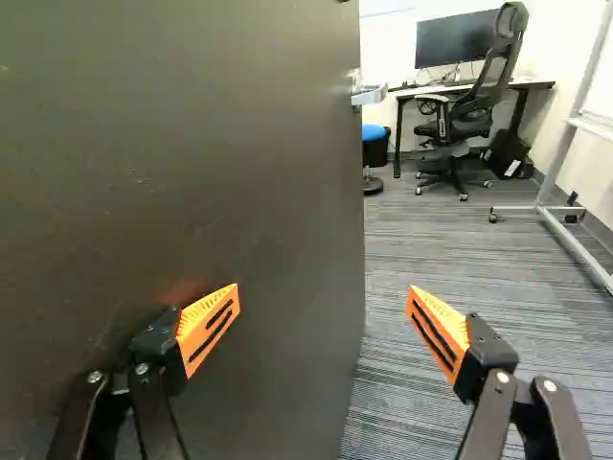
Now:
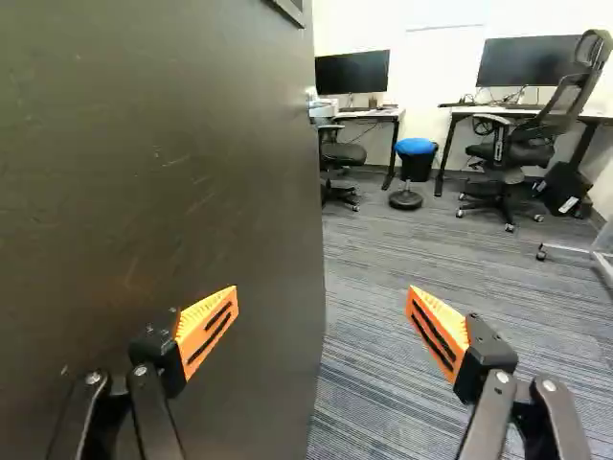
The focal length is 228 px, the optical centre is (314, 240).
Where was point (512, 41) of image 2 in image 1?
[441, 21]
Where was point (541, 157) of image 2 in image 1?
[482, 128]
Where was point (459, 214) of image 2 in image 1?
[417, 191]
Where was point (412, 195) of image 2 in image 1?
[373, 181]
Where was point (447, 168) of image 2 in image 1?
[401, 150]
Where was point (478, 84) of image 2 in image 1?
[417, 66]
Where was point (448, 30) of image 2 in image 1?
[382, 16]
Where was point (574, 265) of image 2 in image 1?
[522, 222]
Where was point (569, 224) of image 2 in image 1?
[515, 185]
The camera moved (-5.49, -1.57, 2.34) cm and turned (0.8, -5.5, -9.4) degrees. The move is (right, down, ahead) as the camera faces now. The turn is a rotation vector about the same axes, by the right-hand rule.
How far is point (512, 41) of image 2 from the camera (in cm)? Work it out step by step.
In image 1: (441, 21)
Lens distortion: too large to triangulate
Depth by eye ≈ 180.8 cm
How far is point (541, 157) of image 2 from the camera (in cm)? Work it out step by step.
In image 1: (482, 128)
Lens distortion: small
With the camera's turn undone = (482, 128) rotated by (-0.8, 5.5, 9.4) degrees = (535, 156)
Disparity in x = 535 - 541 = -6 px, too small to triangulate
Depth by eye ≈ 156.7 cm
